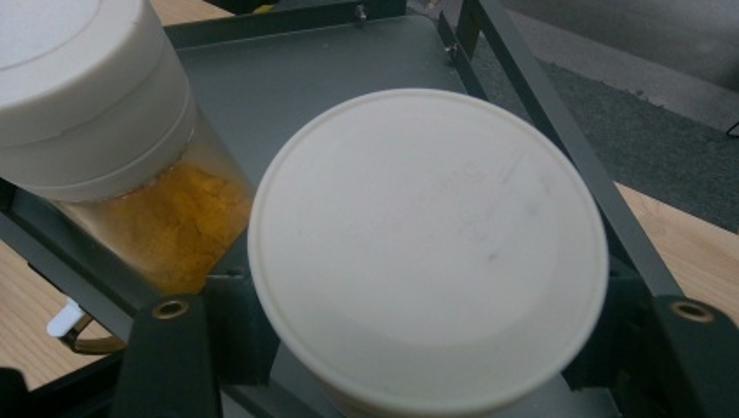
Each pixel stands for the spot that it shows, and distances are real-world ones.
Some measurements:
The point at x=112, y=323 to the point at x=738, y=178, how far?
57.3 in
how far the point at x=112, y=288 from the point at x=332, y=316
6.8 in
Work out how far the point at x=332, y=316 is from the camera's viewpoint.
2.5 in
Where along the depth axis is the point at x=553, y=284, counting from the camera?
2.6 in
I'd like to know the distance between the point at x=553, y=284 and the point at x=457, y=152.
1.2 in
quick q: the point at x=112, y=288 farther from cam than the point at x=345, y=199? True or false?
true
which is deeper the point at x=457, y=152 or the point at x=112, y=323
the point at x=112, y=323
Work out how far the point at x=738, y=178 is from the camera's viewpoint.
41.4 in
